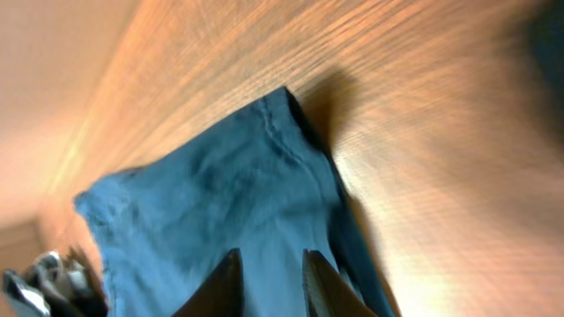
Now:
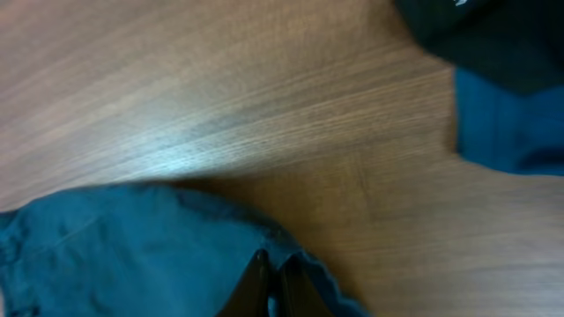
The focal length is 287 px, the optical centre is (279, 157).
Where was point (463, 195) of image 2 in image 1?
out of view
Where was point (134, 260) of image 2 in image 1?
out of view
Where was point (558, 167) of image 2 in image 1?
out of view
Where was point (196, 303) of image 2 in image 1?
out of view
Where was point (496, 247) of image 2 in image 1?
out of view
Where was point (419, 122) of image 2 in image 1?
out of view
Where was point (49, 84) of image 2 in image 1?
[122, 183]
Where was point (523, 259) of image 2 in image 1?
out of view
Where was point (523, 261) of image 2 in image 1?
out of view
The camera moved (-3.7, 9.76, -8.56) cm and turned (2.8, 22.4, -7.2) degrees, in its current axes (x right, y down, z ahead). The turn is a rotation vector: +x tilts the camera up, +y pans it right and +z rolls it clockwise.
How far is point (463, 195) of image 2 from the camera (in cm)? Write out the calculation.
Same point in image 1: out of view, so can't triangulate
Estimated depth ≈ 19.9 cm
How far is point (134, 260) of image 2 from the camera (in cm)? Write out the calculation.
Same point in image 1: out of view, so can't triangulate
Estimated depth ≈ 29.1 cm
